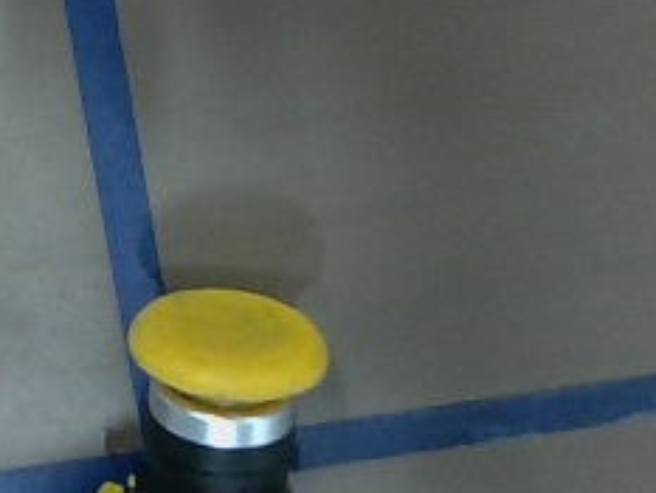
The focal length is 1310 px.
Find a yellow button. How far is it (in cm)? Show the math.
Position in the image: (232, 347)
Edge pixels: (135, 324), (324, 371)
Size in pixels = sqrt((324 - 135)^2 + (371 - 324)^2) = 195 px
Physical size ≈ 3.7 cm
Depth = focal length * physical size / size in pixels = 1310 * 3.7 / 195 = 24.9 cm
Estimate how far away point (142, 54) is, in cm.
25.9
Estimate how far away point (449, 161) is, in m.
0.267
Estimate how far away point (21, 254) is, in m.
0.266
